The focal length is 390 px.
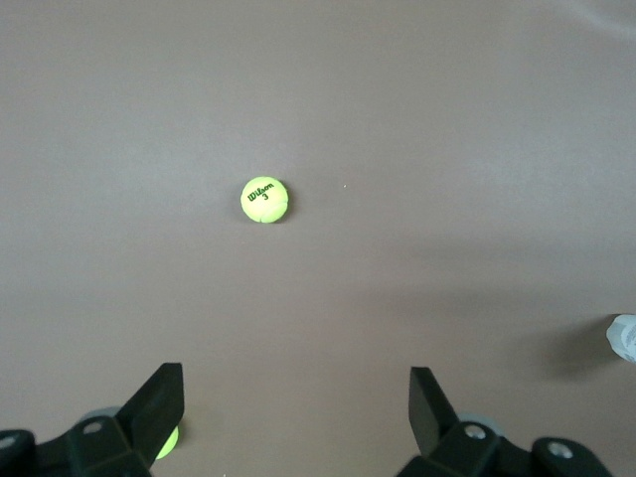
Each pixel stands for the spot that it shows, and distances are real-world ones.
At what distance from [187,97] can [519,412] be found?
740mm

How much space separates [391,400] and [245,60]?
1.943 ft

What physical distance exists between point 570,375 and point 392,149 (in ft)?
1.55

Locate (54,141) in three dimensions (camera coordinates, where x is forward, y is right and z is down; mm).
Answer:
(606, -424, -161)

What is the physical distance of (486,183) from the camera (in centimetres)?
59.8

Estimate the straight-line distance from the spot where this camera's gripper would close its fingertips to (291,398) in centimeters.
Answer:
51.8

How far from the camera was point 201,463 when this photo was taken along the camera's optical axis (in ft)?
2.15

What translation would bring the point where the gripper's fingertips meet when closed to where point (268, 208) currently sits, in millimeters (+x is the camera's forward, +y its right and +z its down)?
(386, -64, -111)

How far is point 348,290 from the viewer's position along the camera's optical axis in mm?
620

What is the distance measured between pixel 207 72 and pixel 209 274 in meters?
0.32

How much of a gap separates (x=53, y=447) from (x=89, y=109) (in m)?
0.63

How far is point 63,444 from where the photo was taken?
0.10 meters

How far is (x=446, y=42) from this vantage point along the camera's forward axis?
0.58 meters

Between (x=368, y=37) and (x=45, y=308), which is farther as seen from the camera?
(x=45, y=308)

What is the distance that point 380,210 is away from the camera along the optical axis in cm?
60.6

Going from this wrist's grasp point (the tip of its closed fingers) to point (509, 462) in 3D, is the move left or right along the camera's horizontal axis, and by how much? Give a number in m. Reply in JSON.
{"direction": "right", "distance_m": 0.060}

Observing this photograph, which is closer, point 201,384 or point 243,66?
point 243,66

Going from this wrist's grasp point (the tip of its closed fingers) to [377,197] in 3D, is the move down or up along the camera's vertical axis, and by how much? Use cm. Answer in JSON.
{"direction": "up", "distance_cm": 13.3}

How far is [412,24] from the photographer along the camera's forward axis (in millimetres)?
577

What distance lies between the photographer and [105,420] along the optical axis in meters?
0.11

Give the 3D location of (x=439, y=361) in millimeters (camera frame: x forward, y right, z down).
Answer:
(629, 194, 194)

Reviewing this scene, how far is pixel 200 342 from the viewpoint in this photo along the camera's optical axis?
63.4 centimetres

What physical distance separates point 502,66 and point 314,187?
13.35 inches

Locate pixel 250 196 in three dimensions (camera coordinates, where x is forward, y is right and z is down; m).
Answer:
(0.549, -0.100, -0.066)

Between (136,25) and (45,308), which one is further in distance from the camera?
(45,308)
